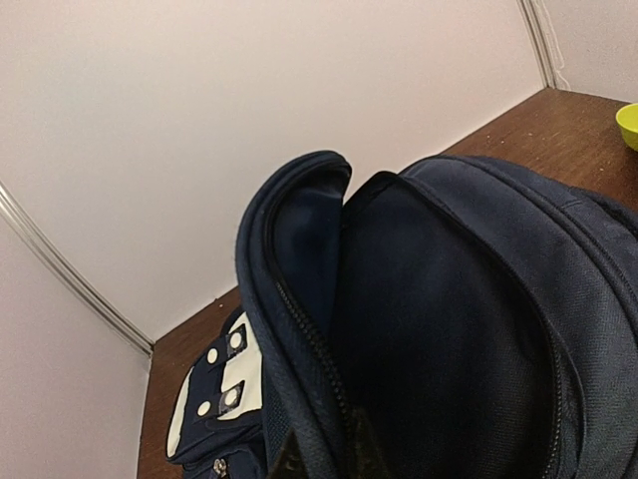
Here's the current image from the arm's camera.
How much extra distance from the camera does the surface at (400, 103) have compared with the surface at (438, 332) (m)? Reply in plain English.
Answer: Measured from the camera, the surface at (400, 103) sits behind the surface at (438, 332) by 0.451 m.
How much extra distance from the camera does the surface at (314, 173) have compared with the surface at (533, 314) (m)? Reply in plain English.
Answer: Measured from the camera, the surface at (314, 173) sits behind the surface at (533, 314) by 0.030 m.
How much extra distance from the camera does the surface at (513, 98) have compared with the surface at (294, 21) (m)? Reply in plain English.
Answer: Measured from the camera, the surface at (513, 98) sits behind the surface at (294, 21) by 0.162 m.
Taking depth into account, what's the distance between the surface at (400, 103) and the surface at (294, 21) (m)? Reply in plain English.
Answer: The distance from the surface at (400, 103) to the surface at (294, 21) is 0.257 m.
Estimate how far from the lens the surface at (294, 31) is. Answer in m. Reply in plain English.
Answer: Along the camera's viewing axis, the surface at (294, 31) is 0.507 m out.
